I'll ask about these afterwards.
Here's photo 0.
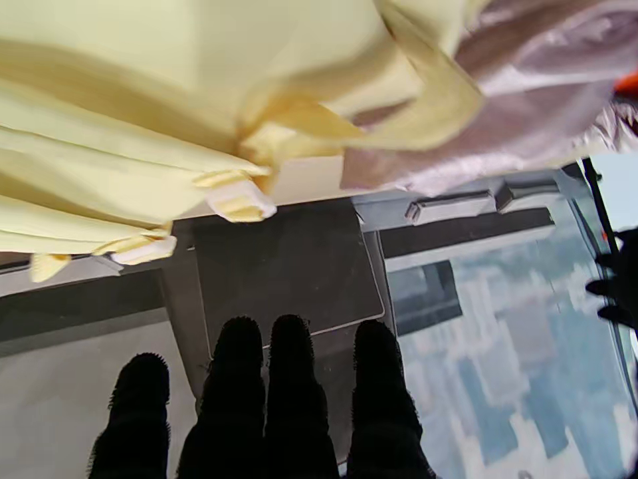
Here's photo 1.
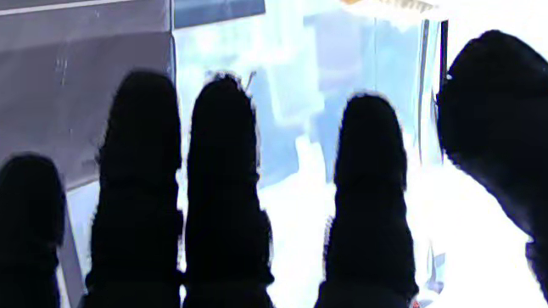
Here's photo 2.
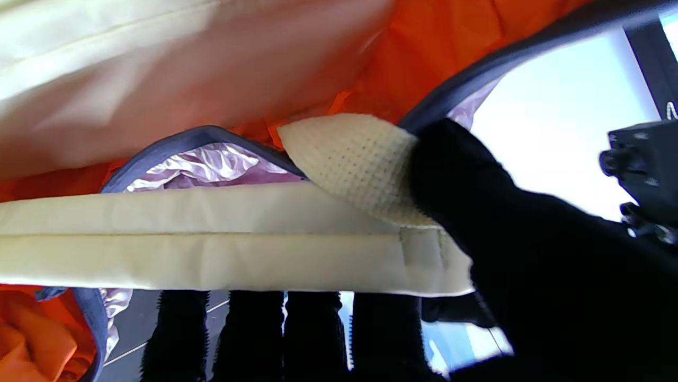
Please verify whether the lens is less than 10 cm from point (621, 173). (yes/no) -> no
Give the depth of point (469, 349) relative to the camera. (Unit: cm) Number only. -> 83
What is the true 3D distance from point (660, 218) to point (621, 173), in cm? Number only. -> 3
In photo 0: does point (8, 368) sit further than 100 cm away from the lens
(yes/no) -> no
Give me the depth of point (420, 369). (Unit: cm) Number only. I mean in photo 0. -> 69
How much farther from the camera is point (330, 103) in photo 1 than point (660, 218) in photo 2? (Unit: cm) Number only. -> 67
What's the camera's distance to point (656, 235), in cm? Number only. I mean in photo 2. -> 18
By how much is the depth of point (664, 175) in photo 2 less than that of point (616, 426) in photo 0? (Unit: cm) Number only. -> 70
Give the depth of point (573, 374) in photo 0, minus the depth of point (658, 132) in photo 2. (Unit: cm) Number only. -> 69
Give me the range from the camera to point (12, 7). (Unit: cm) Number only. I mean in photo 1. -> 44
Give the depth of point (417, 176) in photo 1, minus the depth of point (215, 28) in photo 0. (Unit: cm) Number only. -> 93
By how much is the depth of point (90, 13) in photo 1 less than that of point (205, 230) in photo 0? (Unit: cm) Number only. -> 9
